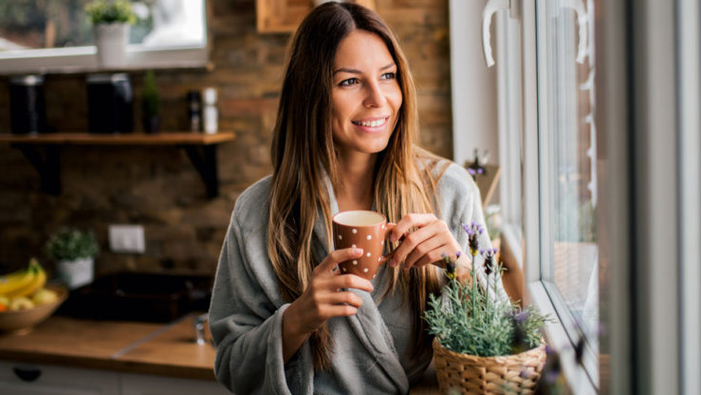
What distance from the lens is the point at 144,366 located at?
214 cm

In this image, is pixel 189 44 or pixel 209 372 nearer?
pixel 209 372

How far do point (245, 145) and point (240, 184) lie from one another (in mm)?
155

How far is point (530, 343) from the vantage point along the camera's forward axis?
961 millimetres

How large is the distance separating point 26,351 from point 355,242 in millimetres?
1673

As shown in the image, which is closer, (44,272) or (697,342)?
(697,342)

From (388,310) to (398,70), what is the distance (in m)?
0.47

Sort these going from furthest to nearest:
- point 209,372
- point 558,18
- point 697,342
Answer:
point 209,372 > point 558,18 > point 697,342

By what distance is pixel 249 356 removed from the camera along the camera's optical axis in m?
1.31

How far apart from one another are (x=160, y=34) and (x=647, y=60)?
2465 millimetres

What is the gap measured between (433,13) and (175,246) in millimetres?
1356

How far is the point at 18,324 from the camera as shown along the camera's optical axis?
2409 mm

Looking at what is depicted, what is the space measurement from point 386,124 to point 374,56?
13 cm

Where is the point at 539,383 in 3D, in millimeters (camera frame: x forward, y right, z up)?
(953, 257, -252)

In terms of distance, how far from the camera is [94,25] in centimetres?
269

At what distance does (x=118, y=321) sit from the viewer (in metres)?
2.54

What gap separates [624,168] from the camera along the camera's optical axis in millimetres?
654

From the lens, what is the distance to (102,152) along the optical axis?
2.88 m

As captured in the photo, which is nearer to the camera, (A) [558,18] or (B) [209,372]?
(A) [558,18]

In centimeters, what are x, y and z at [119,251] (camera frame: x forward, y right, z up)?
(290, -95, -22)

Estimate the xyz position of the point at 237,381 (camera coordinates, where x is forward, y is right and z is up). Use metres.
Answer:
(1.36, -0.22, -0.35)

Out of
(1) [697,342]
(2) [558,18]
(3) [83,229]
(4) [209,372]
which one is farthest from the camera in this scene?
(3) [83,229]

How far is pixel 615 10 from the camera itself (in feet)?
2.16
